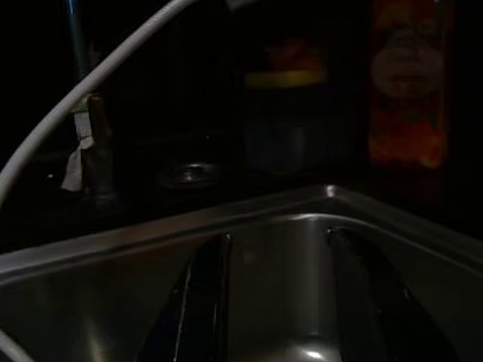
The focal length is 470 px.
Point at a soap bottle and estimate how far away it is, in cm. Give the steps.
Position in the image: (412, 15)
Edges: (372, 40), (448, 43)
Apparent size = √((448 − 372)² + (43 − 40)²) = 76 px
Real size ≈ 8.4 cm
Depth = focal length × real size ÷ apparent size = 470 × 8.4 ÷ 76 = 51.9 cm
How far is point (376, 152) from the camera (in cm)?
59.0
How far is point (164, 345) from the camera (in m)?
0.070
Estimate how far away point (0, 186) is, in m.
0.344
